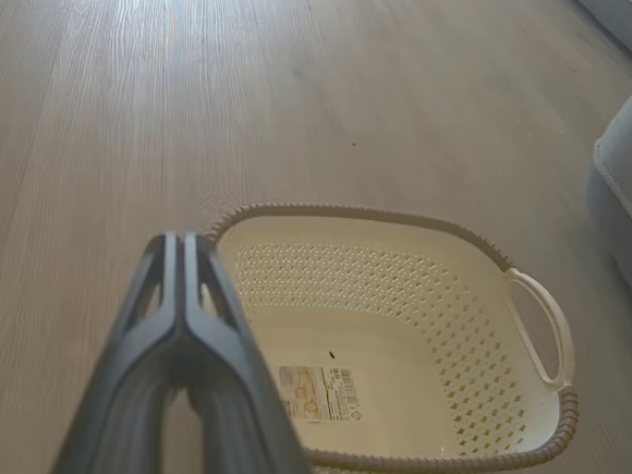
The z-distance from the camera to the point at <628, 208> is 0.727 metres.
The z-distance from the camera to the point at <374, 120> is 0.919 metres.
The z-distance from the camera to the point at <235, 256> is 0.520 metres.
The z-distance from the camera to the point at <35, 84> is 0.754 metres.
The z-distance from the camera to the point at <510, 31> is 1.259 metres.
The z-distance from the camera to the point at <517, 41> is 1.230 metres.
